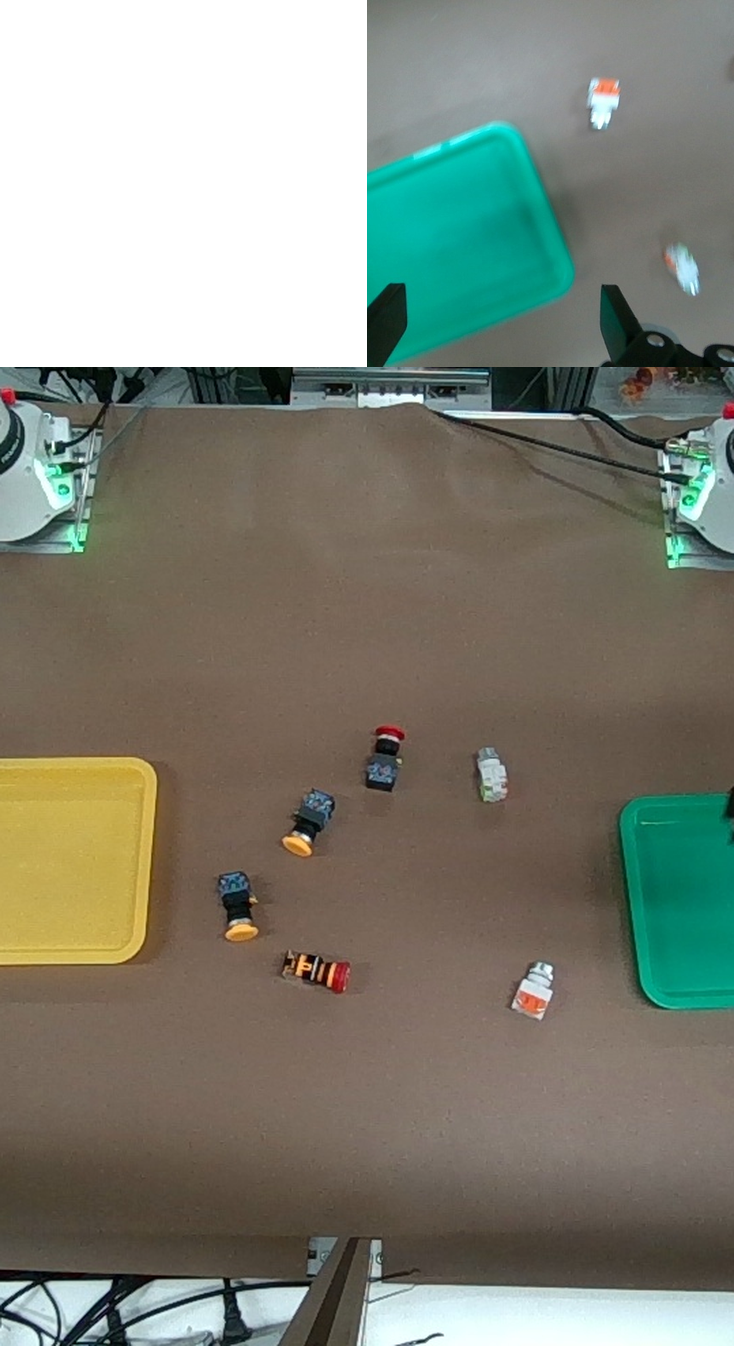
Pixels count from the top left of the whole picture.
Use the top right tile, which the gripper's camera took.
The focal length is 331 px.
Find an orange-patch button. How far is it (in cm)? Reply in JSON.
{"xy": [603, 99], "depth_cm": 45.0}
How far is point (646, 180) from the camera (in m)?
0.487
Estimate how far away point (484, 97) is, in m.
0.457
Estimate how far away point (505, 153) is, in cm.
46.8
